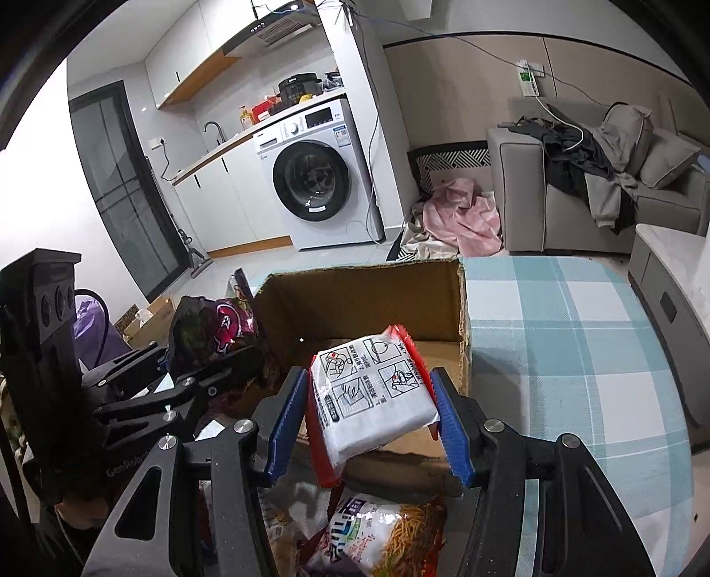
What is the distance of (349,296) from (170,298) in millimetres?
1472

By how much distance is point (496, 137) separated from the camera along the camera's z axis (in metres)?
1.103

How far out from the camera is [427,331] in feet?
0.934

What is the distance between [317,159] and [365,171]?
0.332m

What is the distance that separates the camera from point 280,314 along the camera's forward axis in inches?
12.52

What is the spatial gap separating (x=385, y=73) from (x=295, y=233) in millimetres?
1543

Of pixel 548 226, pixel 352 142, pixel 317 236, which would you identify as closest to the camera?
pixel 548 226

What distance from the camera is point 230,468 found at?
0.178 feet

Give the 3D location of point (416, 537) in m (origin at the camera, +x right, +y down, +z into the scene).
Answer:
(0.030, 0.145, 0.122)

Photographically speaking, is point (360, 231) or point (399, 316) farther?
point (360, 231)

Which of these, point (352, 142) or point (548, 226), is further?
point (352, 142)

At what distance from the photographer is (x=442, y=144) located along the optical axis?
6.692 ft

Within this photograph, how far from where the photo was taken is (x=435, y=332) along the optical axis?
0.283 metres

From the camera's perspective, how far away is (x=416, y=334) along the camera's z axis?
29.4 cm

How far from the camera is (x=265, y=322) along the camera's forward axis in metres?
0.294

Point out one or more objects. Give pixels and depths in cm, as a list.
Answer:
- blue checked tablecloth (577,333): 24.9 cm

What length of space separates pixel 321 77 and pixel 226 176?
1.216m

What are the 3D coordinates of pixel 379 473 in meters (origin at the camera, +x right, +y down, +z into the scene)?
(0.007, 0.104, 0.147)
